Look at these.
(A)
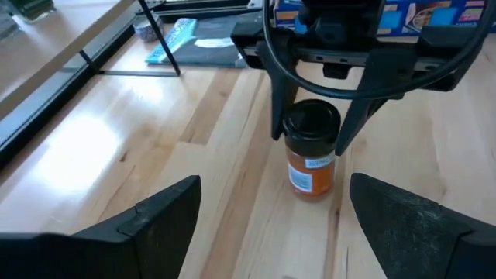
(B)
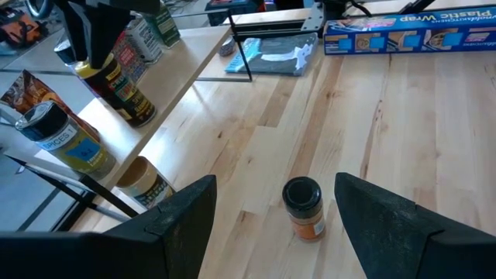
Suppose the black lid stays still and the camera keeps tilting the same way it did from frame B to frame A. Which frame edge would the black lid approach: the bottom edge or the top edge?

the top edge

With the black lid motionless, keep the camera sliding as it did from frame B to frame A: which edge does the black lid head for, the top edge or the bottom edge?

the top edge

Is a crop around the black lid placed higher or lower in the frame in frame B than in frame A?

lower

